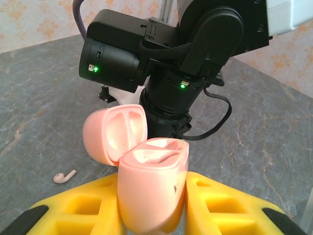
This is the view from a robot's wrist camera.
Operator: Relative move from jaws to the open pink charging case at (151, 183)?
Robot: 1 mm left; 23 mm up; 21 mm back
